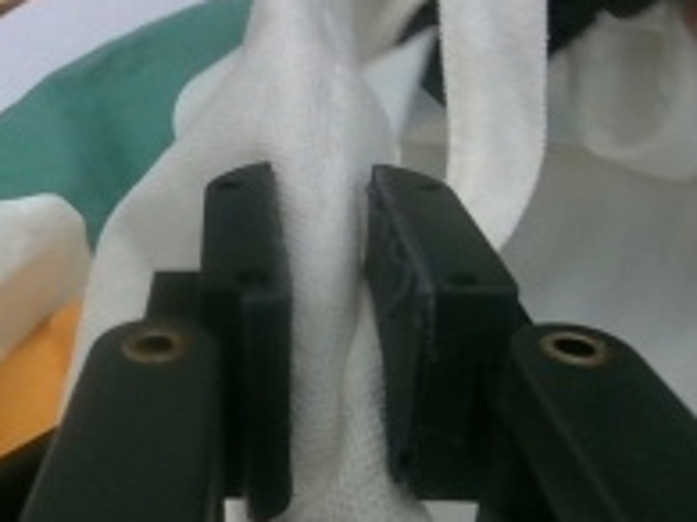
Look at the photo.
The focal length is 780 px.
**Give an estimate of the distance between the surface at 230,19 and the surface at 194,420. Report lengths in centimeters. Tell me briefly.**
The surface at 230,19 and the surface at 194,420 sit about 26.8 cm from each other.

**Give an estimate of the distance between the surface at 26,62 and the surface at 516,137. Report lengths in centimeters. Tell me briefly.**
The surface at 26,62 and the surface at 516,137 sit about 26.2 cm from each other.

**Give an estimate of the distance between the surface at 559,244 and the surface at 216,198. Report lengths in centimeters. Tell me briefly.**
The surface at 559,244 and the surface at 216,198 sit about 17.3 cm from each other.

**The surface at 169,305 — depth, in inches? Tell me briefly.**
Along the camera's viewing axis, the surface at 169,305 is 3.6 in out.

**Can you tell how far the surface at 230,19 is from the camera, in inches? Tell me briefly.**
The range from the camera to the surface at 230,19 is 12.1 in.

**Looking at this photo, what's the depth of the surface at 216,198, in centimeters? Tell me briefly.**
The surface at 216,198 has a depth from the camera of 10.4 cm.

